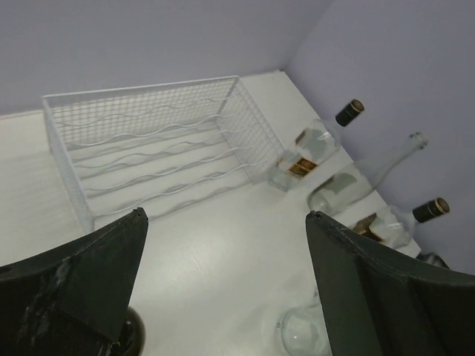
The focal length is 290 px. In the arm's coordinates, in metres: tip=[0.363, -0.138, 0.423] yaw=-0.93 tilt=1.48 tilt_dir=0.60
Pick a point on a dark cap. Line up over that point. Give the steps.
Dark cap: pixel (355, 107)
Spot straight below the gripper: (133, 325)
Gap right in the picture ~ 0.282 m
Gap up in the picture ~ 0.330 m
Picture right, in the arm's axes = (cos(yaw), sin(yaw)) = (cos(-0.93), sin(-0.93)) = (0.598, -0.802)
Picture up, in the arm's axes = (-sin(yaw), cos(yaw)) = (0.802, 0.598)
Move = gap right * picture right + gap up * picture up = 0.282 * (0.598, -0.802) + 0.330 * (0.802, 0.598) = (0.433, -0.029) m
Goal = tip + move = (0.363, -0.138) + (0.433, -0.029) = (0.796, -0.167) m
Length of the move = sqrt(0.433**2 + (-0.029)**2) = 0.434 m
Lined up already (within 0.02 m)? 0.434 >= 0.02, so no
